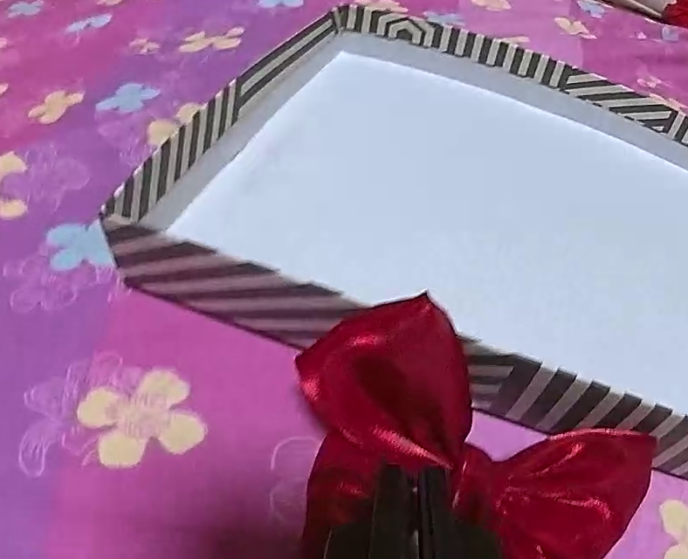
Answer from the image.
Q1. Ranking the striped box at <202, 272> and the red satin bow at <403, 388> by distance from the camera, which comes out farther?
A1. The striped box

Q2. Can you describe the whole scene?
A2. A shallow, open box or lid with dark and light striped sides and a plain white inside rests on a pink and purple floral cloth. A shiny red bow is in front of it, near the dark gripper tips at the bottom of the picture. Nothing can be seen lying inside the visible part of the box.

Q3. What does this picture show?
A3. It shows a shiny red bow by a dark gripper, in front of a shallow striped box with a white inside on a colorful floral cloth.

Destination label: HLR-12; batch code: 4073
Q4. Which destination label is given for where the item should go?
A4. The destination label is HLR-12.

